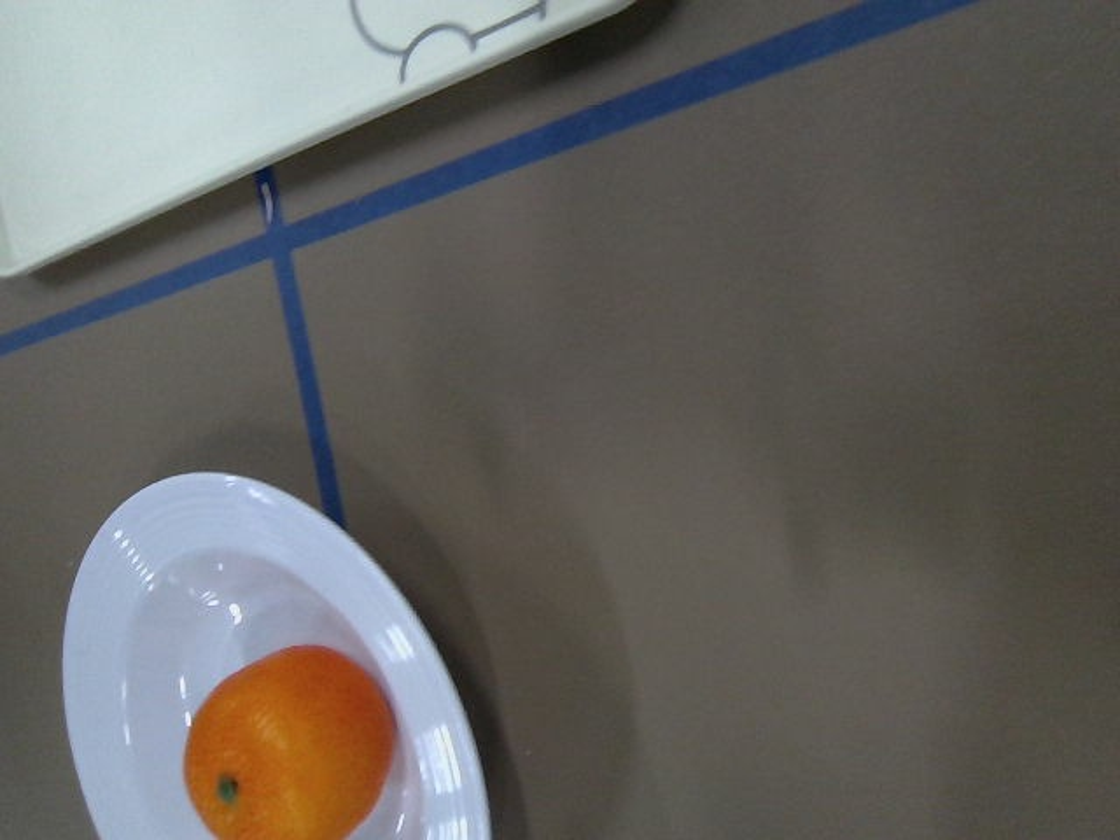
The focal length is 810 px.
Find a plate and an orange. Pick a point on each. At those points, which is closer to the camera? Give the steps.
Plate: pixel (212, 573), depth ≈ 32.3 cm
Orange: pixel (289, 742), depth ≈ 26.8 cm
Compare the depths: 26.8 < 32.3
Answer: orange
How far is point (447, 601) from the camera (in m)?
0.298
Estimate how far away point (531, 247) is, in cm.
26.6
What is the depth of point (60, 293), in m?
0.388
